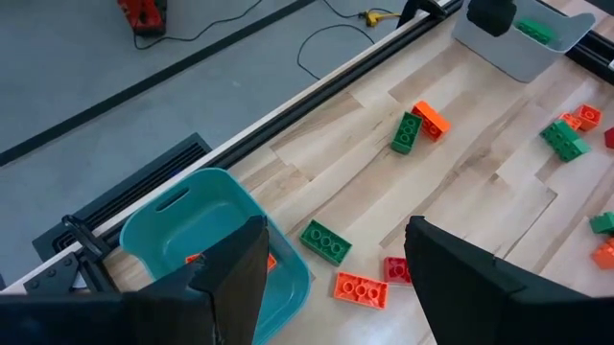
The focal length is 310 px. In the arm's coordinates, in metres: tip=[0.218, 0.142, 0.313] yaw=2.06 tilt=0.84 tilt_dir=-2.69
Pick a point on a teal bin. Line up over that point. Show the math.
Teal bin: at (203, 209)
Going straight down, the gripper lands at: (308, 308)
Offset right in the picture: about -0.147 m
Offset up in the picture: about 0.126 m
Picture right, in the arm's axes = (cos(yaw), sin(yaw)) = (cos(2.06), sin(2.06)) = (-0.470, 0.883)
Picture up, in the arm's axes = (-sin(yaw), cos(yaw)) = (-0.883, -0.470)
Move = offset right * picture right + offset up * picture up = -0.147 * (-0.470, 0.883) + 0.126 * (-0.883, -0.470) = (-0.042, -0.189) m
Target = tip + move = (0.218, 0.142) + (-0.042, -0.189) = (0.176, -0.047) m
Distance to move = sqrt((-0.042)^2 + (-0.189)^2) = 0.194 m
Lined up already (within 0.02 m)? 0.194 >= 0.02, so no
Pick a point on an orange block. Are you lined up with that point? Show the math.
Orange block: at (436, 125)
Going straight down, the gripper lands at: (308, 308)
Offset right in the picture: about 0.197 m
Offset up in the picture: about 0.262 m
Picture right, in the arm's axes = (cos(yaw), sin(yaw)) = (cos(2.06), sin(2.06)) = (-0.470, 0.883)
Picture up, in the arm's axes = (-sin(yaw), cos(yaw)) = (-0.883, -0.470)
Move = offset right * picture right + offset up * picture up = 0.197 * (-0.470, 0.883) + 0.262 * (-0.883, -0.470) = (-0.324, 0.051) m
Target = tip + move = (0.218, 0.142) + (-0.324, 0.051) = (-0.106, 0.193) m
Distance to move = sqrt((-0.324)^2 + 0.051^2) = 0.328 m
Lined up (within 0.02 m)? 0.328 >= 0.02, so no
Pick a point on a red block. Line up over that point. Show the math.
Red block: at (395, 264)
Going straight down, the gripper lands at: (308, 308)
Offset right in the picture: about 0.113 m
Offset up in the picture: about 0.053 m
Picture right, in the arm's axes = (cos(yaw), sin(yaw)) = (cos(2.06), sin(2.06)) = (-0.470, 0.883)
Picture up, in the arm's axes = (-sin(yaw), cos(yaw)) = (-0.883, -0.470)
Move = offset right * picture right + offset up * picture up = 0.113 * (-0.470, 0.883) + 0.053 * (-0.883, -0.470) = (-0.100, 0.075) m
Target = tip + move = (0.218, 0.142) + (-0.100, 0.075) = (0.118, 0.217) m
Distance to move = sqrt((-0.100)^2 + 0.075^2) = 0.125 m
Lined up already (within 0.02 m)? 0.125 >= 0.02, so no
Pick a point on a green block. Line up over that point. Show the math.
Green block: at (320, 240)
Going straight down, the gripper lands at: (308, 308)
Offset right in the picture: about 0.016 m
Offset up in the picture: about 0.082 m
Picture right, in the arm's axes = (cos(yaw), sin(yaw)) = (cos(2.06), sin(2.06)) = (-0.470, 0.883)
Picture up, in the arm's axes = (-sin(yaw), cos(yaw)) = (-0.883, -0.470)
Move = offset right * picture right + offset up * picture up = 0.016 * (-0.470, 0.883) + 0.082 * (-0.883, -0.470) = (-0.080, -0.024) m
Target = tip + move = (0.218, 0.142) + (-0.080, -0.024) = (0.138, 0.118) m
Distance to move = sqrt((-0.080)^2 + (-0.024)^2) = 0.084 m
Lined up already (within 0.02 m)? 0.084 >= 0.02, so no
